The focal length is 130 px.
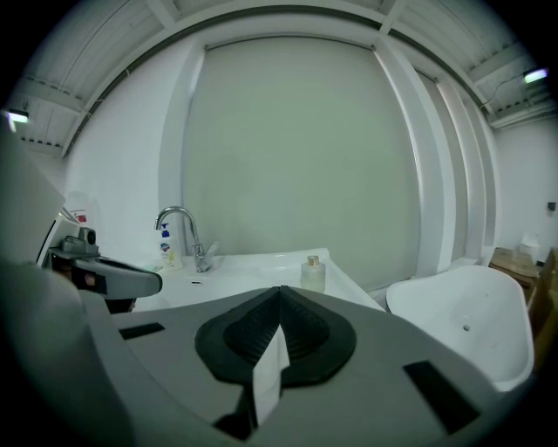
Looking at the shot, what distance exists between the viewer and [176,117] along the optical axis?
0.543 meters

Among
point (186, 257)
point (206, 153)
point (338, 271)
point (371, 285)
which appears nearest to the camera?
point (338, 271)

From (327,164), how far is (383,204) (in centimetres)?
41.2

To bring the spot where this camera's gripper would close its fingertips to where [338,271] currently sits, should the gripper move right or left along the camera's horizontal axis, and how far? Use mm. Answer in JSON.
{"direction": "right", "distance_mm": 201}

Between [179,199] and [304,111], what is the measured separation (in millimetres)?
879

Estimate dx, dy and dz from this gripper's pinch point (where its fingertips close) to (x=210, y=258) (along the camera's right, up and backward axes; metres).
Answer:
(-0.246, -0.080, -0.329)

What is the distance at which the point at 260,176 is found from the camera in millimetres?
644

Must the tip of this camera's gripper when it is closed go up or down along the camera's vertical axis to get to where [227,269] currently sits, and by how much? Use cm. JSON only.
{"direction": "down", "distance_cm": 13.7}

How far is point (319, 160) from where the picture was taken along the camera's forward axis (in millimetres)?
639

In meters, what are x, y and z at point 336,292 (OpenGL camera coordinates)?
(0.146, -0.185, -0.309)

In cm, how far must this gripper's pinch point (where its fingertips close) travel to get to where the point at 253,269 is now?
42.7

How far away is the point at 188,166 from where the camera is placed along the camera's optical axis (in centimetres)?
63.7

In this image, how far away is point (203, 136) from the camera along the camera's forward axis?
0.624m

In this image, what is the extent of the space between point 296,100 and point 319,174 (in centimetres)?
47.7

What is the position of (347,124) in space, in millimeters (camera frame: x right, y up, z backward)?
(393, 575, -623)

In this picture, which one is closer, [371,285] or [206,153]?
[206,153]

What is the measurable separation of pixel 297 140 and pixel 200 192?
59.7 centimetres

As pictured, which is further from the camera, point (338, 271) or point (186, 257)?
point (186, 257)

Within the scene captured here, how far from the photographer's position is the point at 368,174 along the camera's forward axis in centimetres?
64.7

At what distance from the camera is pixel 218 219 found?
657 mm

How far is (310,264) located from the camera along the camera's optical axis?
0.337 meters

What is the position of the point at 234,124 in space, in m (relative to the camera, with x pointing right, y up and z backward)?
(-0.261, 0.549, -0.620)

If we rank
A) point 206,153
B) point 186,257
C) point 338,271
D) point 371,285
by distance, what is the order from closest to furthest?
point 338,271 → point 186,257 → point 206,153 → point 371,285

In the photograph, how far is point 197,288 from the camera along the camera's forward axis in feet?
1.364

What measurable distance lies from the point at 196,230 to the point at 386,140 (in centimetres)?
116.5

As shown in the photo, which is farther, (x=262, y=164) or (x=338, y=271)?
(x=262, y=164)

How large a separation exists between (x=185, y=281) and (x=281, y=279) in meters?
0.370
